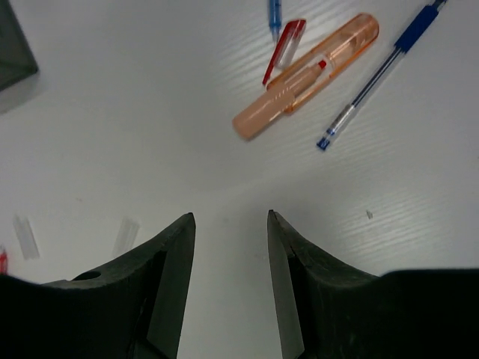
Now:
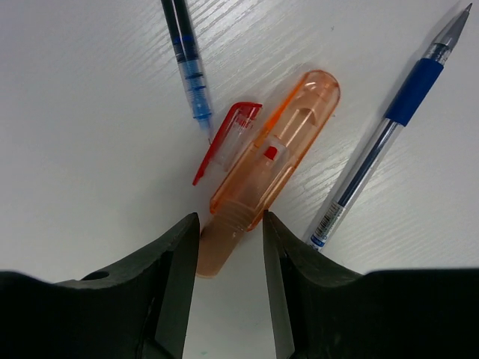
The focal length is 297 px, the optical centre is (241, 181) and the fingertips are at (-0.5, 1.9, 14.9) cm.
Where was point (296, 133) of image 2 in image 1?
[339, 51]
